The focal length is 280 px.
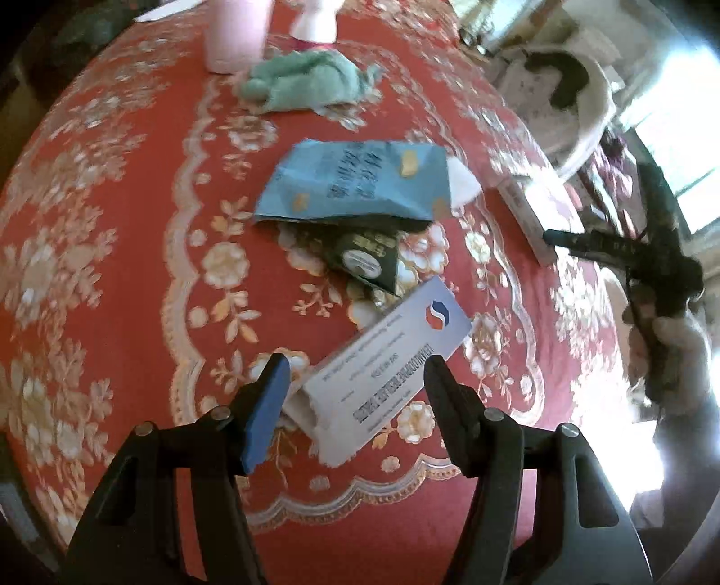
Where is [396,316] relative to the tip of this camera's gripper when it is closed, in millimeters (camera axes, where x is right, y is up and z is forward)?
(23, 22, 28)

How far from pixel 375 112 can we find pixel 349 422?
0.932 feet

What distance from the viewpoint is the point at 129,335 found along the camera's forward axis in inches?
4.88

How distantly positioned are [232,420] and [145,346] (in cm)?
10.1

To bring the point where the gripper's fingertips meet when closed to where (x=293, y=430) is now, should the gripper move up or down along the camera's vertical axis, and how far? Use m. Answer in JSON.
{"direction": "down", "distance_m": 0.041}

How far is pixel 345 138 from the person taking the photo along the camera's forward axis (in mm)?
220

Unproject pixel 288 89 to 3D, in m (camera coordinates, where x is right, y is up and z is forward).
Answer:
(-0.058, 0.177, 0.186)

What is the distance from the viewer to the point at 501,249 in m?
0.236

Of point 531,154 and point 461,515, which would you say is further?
point 531,154

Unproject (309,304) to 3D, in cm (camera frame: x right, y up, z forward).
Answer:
(-2.8, -0.6, 16.5)

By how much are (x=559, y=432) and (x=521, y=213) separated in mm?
254

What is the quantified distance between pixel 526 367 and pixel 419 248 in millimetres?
141

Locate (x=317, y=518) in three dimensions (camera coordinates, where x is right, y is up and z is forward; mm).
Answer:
(-22, -133, 124)

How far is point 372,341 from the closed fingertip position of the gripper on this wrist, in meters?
0.023

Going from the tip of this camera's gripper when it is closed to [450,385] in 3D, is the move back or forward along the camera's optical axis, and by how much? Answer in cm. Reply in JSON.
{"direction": "back", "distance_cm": 3.9}

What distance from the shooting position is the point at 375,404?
0.458 ft

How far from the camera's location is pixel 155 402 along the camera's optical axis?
119 millimetres

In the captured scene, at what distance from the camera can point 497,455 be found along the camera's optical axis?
0.057m

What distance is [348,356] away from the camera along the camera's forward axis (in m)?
0.143

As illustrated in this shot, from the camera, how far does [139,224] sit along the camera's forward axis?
0.144 meters

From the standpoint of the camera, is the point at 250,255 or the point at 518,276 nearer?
the point at 250,255

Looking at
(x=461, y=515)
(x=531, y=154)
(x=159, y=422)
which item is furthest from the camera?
(x=531, y=154)

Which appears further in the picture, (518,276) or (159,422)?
(518,276)

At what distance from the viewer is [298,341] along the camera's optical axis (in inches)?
6.15

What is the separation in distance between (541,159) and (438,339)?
43.0cm

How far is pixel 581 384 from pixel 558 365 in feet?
0.198

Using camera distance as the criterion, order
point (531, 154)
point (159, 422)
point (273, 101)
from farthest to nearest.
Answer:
point (531, 154) → point (273, 101) → point (159, 422)
